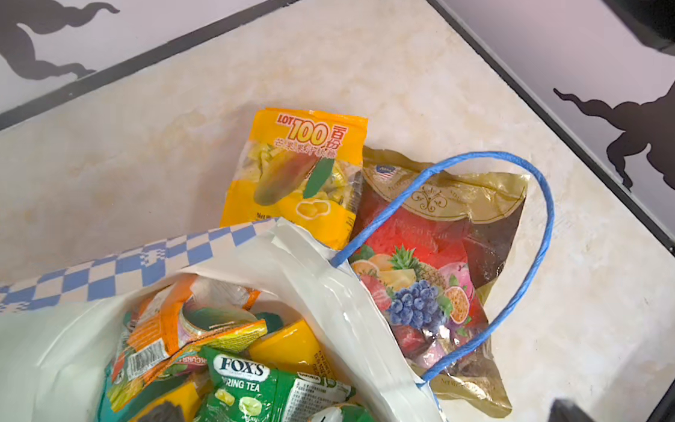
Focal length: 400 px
- distance from camera to the yellow-orange packet near (x=295, y=168): 44 cm
- farther object (the gold-red packet near (x=439, y=255) | the orange packet near (x=156, y=330)): The gold-red packet
- the point at (x=509, y=94) z distance from camera: 60 cm
- real distance the yellow-orange packet near (x=295, y=168) to the point at (x=135, y=359): 22 cm
- line length the orange packet near (x=156, y=330) to the gold-red packet near (x=439, y=255): 27 cm
- the point at (x=660, y=32)-to-point at (x=197, y=315) depth gap: 17 cm
- estimated depth of the point at (x=163, y=52): 59 cm
